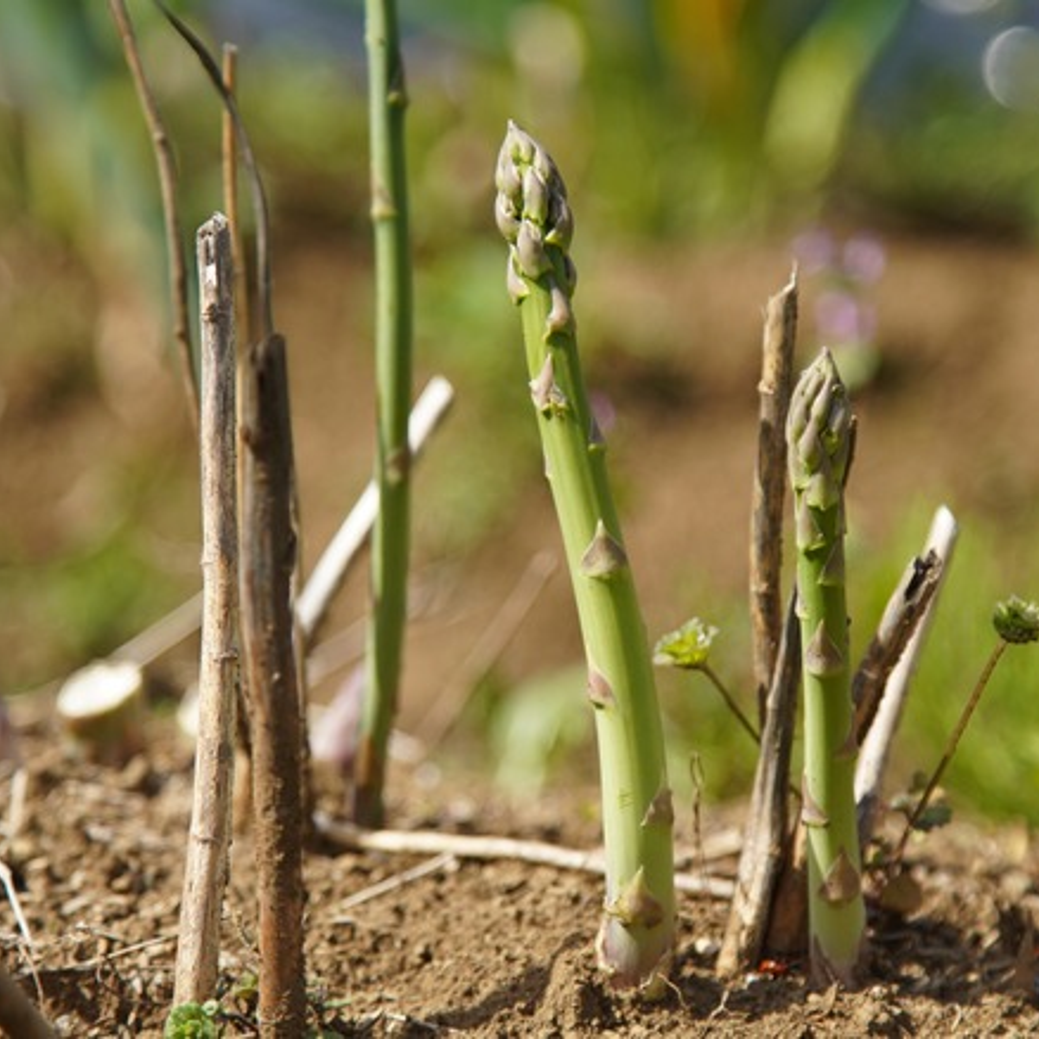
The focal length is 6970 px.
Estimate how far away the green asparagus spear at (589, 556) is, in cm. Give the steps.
Endpoints: (529, 133), (648, 985)
Actual size ≈ 22.1 cm
Size in the image = √((648 − 529)² + (985 − 133)²) = 860 px
Distance from the camera = focal length × actual size / size in the image = 6970 × 22.1 / 860 = 179.1 cm
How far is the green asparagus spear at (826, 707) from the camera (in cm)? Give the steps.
Endpoints: (818, 355), (834, 983)
Actual size ≈ 16.1 cm
Size in the image = √((834 − 818)² + (983 − 355)²) = 628 px
Distance from the camera = focal length × actual size / size in the image = 6970 × 16.1 / 628 = 178.7 cm
